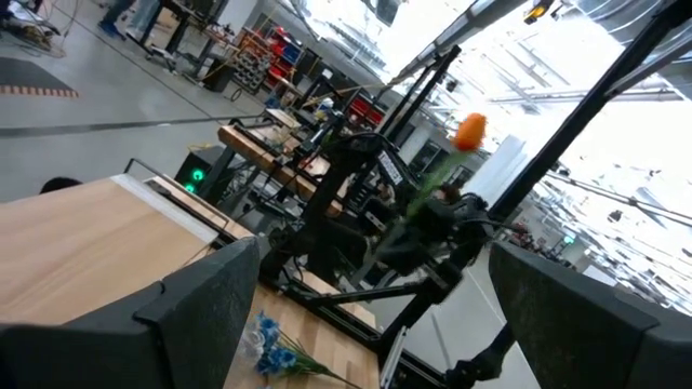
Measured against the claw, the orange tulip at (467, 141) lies right.
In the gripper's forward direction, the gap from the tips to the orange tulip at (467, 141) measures 28.3 cm.
